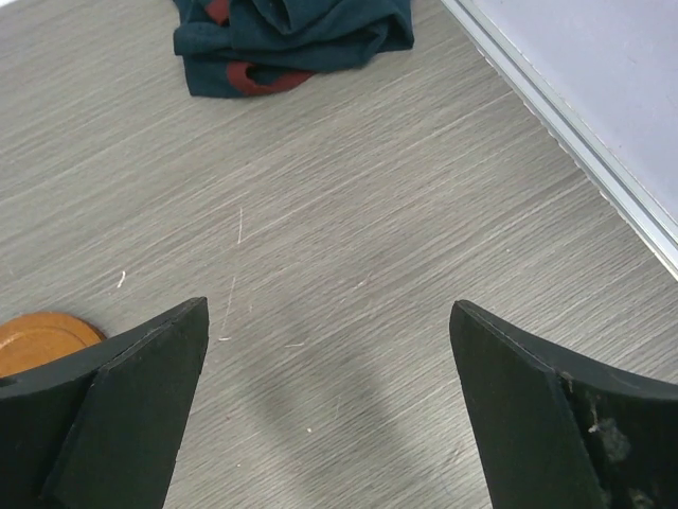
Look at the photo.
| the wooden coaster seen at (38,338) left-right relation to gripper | left |
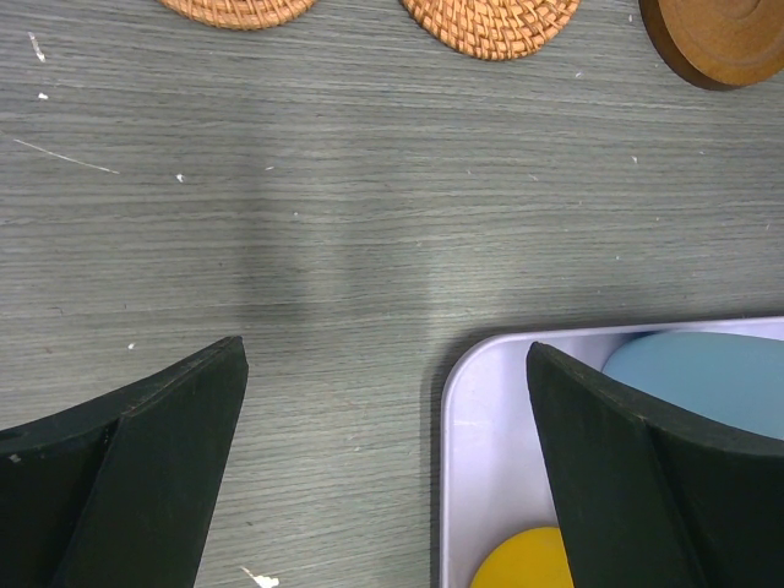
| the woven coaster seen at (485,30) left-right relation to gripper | right |
